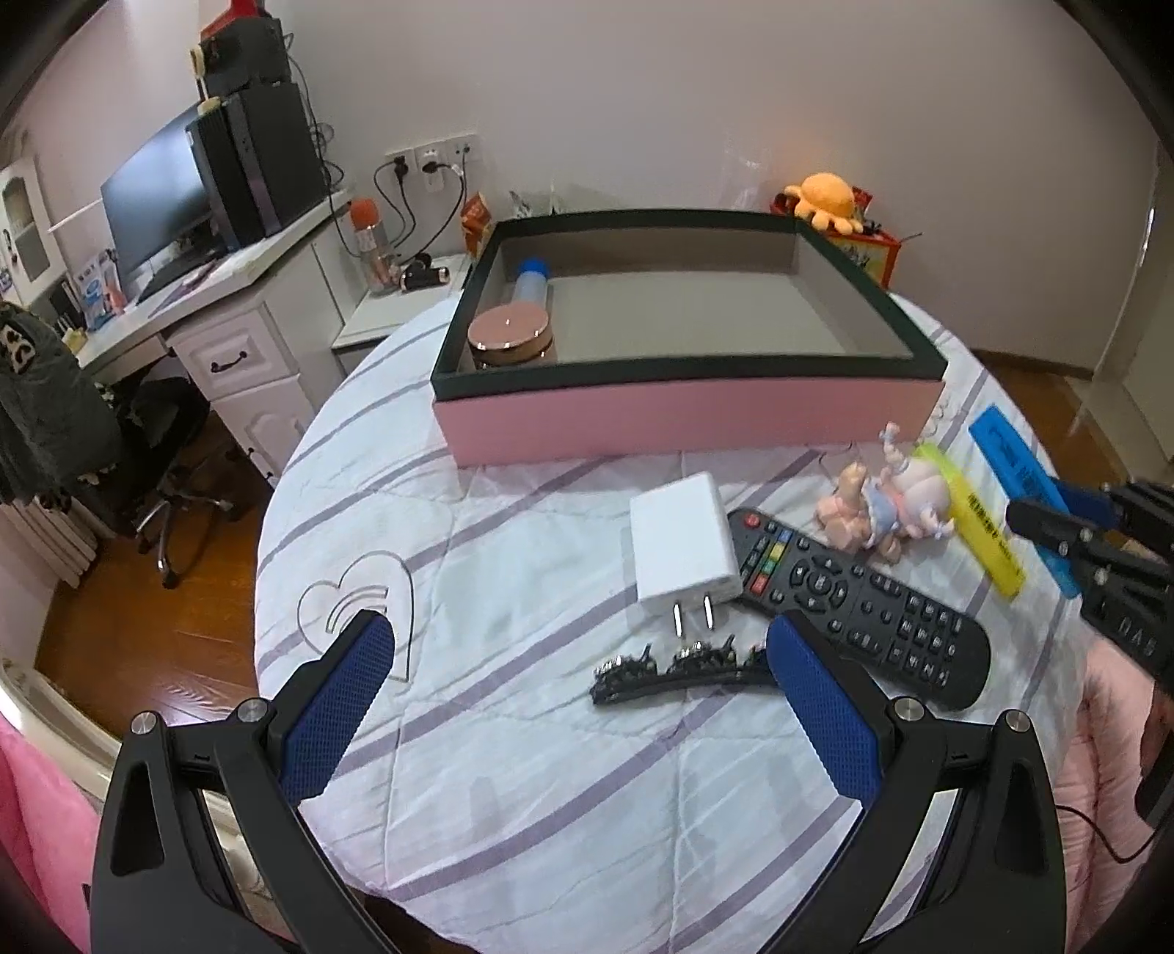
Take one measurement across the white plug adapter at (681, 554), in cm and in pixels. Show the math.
True size ≈ 5.2 cm
Edge pixels: (666, 484), (694, 608)
Size in the image = √((694 - 666)² + (608 - 484)²) = 127 px
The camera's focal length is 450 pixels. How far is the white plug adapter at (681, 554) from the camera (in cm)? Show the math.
Distance = focal length × true size / size in the image = 450 × 5.2 / 127 = 18.4 cm
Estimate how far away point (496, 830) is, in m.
0.124
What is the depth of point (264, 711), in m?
0.062
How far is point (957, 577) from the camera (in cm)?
16.3
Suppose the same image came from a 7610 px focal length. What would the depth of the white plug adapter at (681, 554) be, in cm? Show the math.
Distance = focal length × true size / size in the image = 7610 × 5.2 / 127 = 311.6 cm
